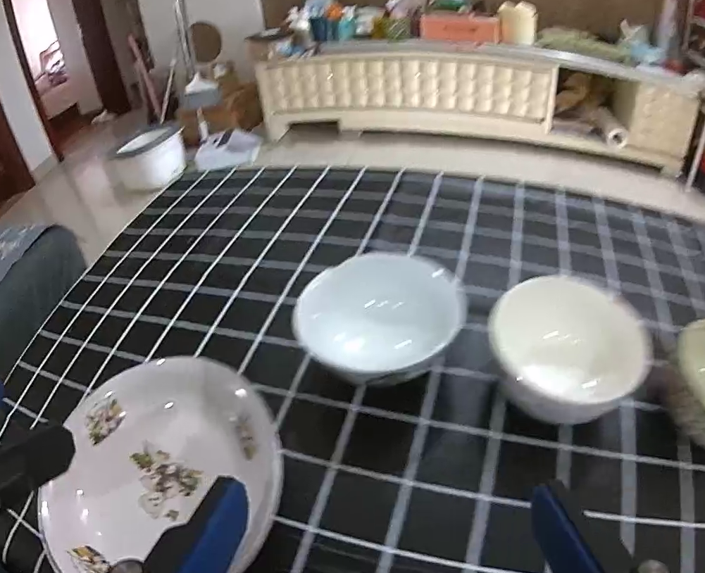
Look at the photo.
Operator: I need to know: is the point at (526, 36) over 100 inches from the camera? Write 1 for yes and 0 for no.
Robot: 0
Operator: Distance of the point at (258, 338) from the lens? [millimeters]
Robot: 342
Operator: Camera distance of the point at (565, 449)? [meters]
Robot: 0.238
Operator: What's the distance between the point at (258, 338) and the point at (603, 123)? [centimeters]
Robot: 157.2
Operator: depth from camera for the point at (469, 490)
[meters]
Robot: 0.229
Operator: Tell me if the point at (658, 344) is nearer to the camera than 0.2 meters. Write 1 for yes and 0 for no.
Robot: 0
